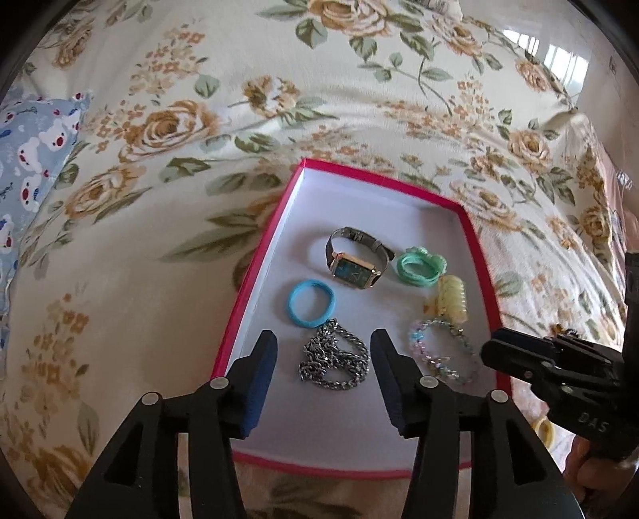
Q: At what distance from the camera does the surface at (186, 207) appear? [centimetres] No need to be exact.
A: 24
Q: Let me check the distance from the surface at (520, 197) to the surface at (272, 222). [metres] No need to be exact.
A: 0.51
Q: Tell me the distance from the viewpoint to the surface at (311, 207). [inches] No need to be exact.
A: 10
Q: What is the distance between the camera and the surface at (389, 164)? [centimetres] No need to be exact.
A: 34
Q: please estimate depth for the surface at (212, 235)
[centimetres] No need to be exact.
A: 21
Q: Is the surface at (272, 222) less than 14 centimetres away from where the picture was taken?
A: No
